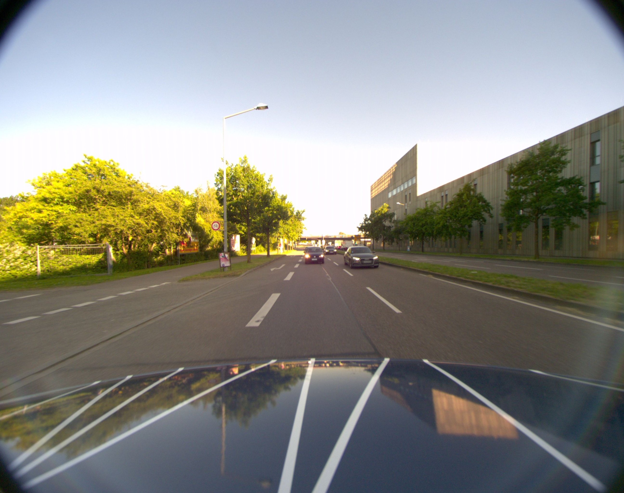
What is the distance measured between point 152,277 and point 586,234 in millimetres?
37735

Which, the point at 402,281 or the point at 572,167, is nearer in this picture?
the point at 402,281

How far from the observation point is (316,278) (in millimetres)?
10847

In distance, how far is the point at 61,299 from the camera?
25.0 ft

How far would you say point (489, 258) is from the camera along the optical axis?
2344cm

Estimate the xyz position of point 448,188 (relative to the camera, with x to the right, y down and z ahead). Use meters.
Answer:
(26.49, -11.73, 42.84)

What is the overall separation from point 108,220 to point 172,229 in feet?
16.8

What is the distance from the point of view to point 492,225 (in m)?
32.9

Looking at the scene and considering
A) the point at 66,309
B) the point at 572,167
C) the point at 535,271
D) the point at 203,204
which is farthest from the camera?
the point at 203,204

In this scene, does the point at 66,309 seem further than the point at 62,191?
No

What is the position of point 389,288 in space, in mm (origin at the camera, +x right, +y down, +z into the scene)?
(2823, 1442, 8106)

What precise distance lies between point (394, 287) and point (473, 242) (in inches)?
1468

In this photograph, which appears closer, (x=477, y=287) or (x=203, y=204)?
(x=477, y=287)

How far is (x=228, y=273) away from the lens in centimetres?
1331

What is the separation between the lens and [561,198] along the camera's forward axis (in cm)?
1732

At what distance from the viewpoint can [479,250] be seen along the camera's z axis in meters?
35.6

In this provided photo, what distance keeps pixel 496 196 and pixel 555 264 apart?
19349 mm

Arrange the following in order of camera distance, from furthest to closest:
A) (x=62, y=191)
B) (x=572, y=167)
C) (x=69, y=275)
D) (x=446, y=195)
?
(x=446, y=195), (x=572, y=167), (x=62, y=191), (x=69, y=275)

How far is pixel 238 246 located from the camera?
38682mm

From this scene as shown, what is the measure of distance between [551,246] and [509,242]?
17.1ft

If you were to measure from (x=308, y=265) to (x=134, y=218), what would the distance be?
41.9 ft

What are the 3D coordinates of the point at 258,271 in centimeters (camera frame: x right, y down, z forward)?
(-382, 154, 1525)

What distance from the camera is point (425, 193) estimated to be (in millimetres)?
51361
